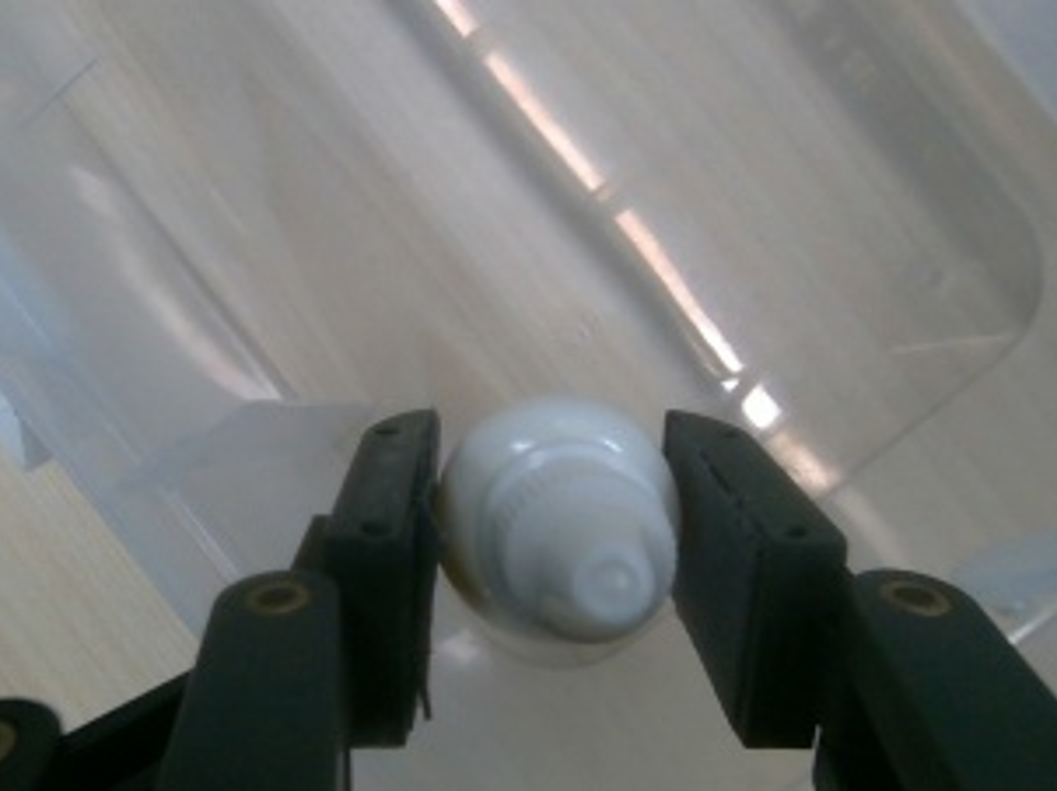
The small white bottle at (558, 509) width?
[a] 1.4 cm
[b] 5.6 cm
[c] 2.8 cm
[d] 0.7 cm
c
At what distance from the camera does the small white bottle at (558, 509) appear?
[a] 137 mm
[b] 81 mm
b
